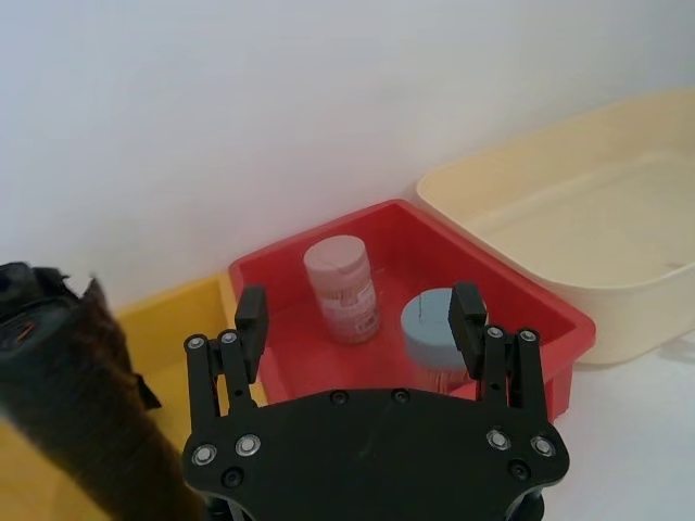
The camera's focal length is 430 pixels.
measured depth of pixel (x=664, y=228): 442 millimetres
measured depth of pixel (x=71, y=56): 287 millimetres
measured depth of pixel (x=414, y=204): 475 millimetres
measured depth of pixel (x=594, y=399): 282 millimetres
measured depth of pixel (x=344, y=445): 102 millimetres
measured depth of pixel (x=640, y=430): 260 millimetres
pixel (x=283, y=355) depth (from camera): 382 millimetres
